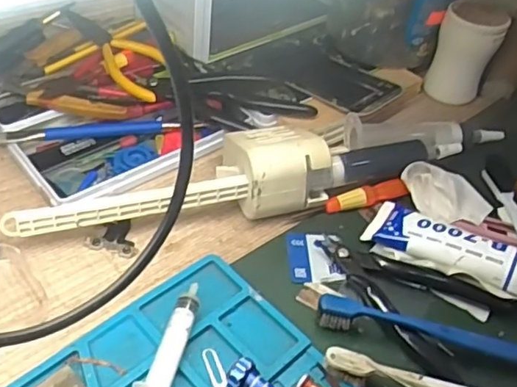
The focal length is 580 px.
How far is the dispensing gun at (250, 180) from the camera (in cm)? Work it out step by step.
Edges: (10, 212), (452, 155)
Physical size: about 32.5 cm
Size in the image = sqrt((452 - 10)^2 + (212 - 155)^2) = 446 px
Distance from the camera = focal length * physical size / size in the image = 580 * 32.5 / 446 = 42.3 cm
